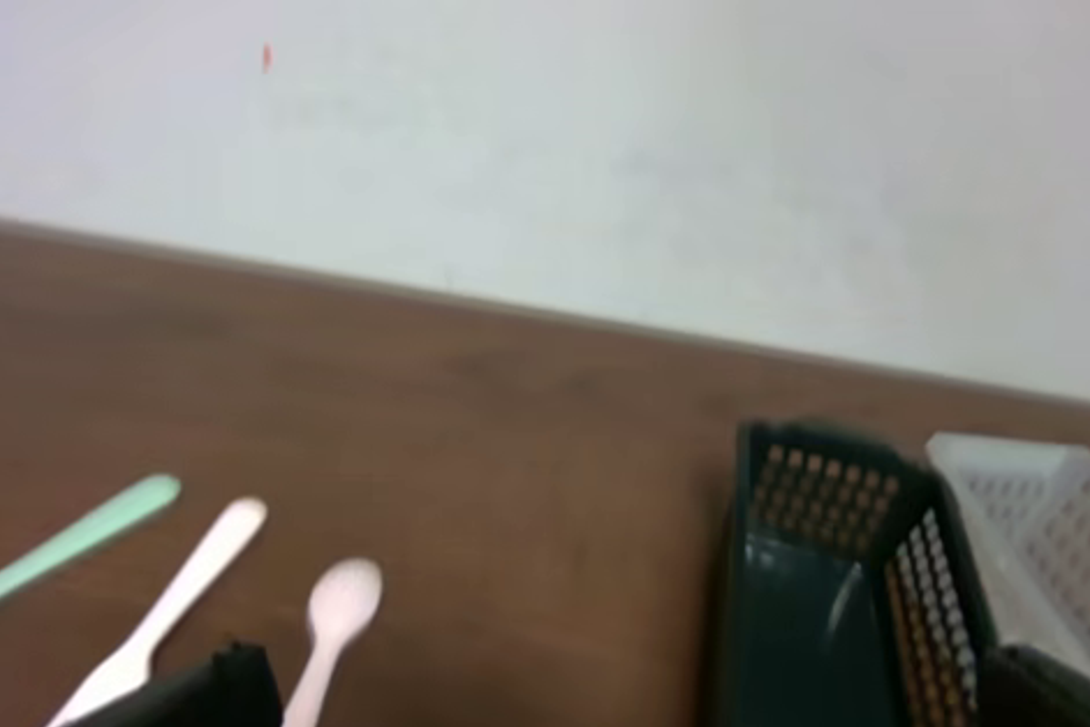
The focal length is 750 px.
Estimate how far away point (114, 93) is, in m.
0.535
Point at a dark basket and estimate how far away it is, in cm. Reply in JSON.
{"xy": [855, 635], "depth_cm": 43.7}
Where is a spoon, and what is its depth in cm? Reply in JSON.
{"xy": [345, 591], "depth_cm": 38.9}
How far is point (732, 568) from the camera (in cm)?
36.0
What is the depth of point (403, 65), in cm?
53.1
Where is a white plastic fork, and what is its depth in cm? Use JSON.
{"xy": [227, 535], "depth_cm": 39.9}
